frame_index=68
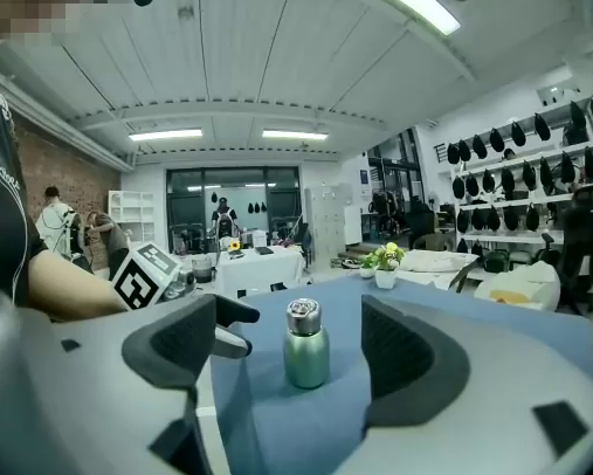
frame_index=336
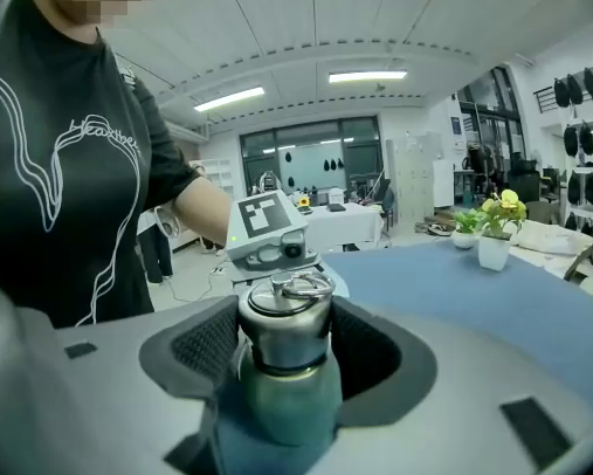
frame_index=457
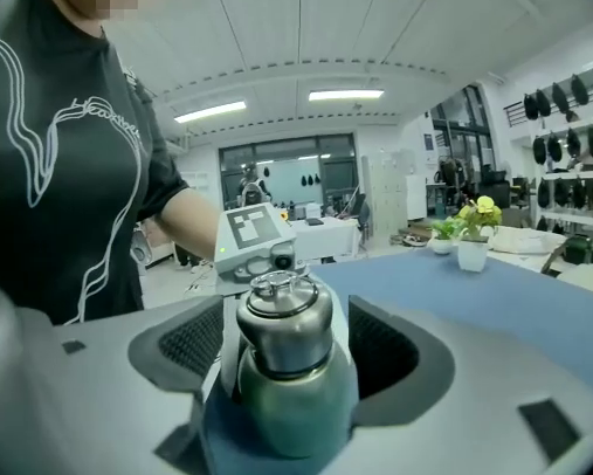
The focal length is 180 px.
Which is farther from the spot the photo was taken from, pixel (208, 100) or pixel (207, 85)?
Pixel (208, 100)
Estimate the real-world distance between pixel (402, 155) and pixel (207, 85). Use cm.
Approx. 401.1 cm
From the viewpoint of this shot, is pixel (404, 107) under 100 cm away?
No
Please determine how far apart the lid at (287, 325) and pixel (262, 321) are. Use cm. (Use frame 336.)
Approx. 1.3 cm
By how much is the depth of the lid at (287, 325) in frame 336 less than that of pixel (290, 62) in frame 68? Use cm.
133.0 cm
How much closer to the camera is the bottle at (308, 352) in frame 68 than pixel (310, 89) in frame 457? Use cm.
211.3 cm
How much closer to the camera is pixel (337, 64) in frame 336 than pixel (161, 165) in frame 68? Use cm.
131.4 cm
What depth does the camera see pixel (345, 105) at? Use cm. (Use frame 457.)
Approx. 300.4 cm
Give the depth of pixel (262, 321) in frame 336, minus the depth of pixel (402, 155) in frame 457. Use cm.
-327.9 cm
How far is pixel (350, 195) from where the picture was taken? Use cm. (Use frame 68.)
Approx. 445.5 cm
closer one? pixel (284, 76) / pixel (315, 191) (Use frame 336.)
Pixel (284, 76)
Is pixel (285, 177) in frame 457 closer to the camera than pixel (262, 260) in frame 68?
No
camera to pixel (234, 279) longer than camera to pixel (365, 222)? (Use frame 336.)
No
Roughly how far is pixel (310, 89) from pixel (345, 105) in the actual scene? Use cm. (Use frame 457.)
Approx. 105.5 cm
